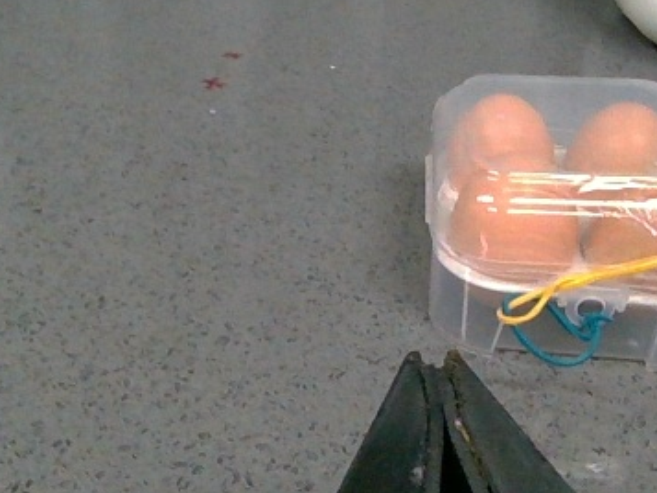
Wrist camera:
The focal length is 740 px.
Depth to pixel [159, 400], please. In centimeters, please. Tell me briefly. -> From where the picture was taken, pixel [159, 400] is about 22.8 cm away.
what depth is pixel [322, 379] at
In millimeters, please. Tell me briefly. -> Relative to the camera, pixel [322, 379] sits at a depth of 236 mm.
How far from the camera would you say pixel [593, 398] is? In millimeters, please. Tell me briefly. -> Pixel [593, 398] is at a depth of 233 mm.
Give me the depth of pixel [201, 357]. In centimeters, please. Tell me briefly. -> Pixel [201, 357] sits 24.4 cm from the camera.
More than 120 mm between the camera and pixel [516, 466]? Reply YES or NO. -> NO
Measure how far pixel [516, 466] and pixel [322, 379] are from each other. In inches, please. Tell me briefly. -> In the real scene, pixel [516, 466] and pixel [322, 379] are separated by 6.4 in, point to point.
